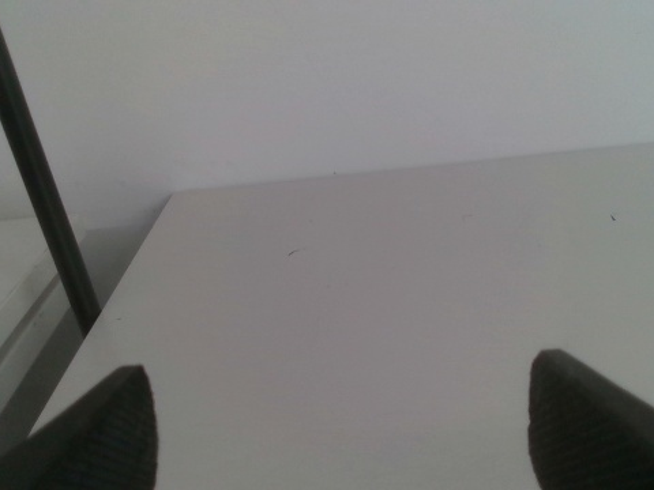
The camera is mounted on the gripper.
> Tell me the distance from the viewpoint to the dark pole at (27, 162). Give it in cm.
around 42.5 cm
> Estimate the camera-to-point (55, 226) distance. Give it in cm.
around 44.8 cm
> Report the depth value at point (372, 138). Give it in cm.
around 63.2 cm
